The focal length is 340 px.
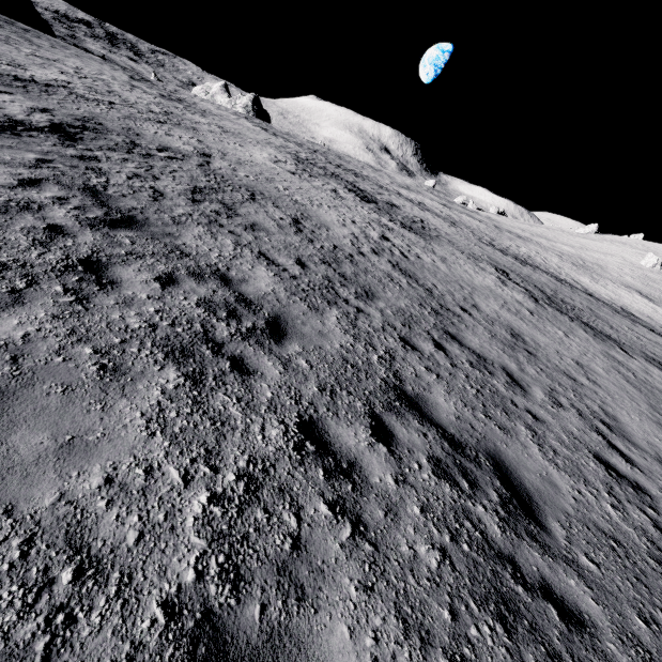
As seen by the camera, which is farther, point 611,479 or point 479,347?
point 479,347

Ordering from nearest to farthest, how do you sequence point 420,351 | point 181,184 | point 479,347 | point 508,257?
point 420,351, point 479,347, point 181,184, point 508,257

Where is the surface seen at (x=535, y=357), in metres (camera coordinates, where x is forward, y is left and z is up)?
(10.03, -5.95, -0.78)

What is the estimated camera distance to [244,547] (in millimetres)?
2487

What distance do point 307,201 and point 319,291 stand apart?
35.9ft

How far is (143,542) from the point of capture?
7.40ft

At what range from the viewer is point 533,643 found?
2.76 m

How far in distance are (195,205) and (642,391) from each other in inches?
600

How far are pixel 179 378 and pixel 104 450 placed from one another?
44.9 inches

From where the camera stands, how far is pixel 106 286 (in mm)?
4713

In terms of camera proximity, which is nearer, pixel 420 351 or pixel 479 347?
pixel 420 351

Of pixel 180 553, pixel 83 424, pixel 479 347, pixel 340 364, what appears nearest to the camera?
pixel 180 553

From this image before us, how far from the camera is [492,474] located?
15.1 ft

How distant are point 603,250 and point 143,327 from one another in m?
84.9

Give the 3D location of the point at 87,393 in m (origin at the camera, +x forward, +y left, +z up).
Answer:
(3.09, 2.22, -0.56)

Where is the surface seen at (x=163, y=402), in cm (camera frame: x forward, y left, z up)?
(335, 166, -70)

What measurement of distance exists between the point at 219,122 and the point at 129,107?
1785 centimetres

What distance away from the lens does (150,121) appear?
19.8 meters

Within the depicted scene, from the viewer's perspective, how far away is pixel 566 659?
2762 mm

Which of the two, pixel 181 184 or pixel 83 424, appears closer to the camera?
pixel 83 424

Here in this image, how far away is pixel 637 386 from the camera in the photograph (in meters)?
11.6

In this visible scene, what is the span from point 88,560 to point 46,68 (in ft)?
103

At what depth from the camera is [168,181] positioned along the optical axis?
11.0 m
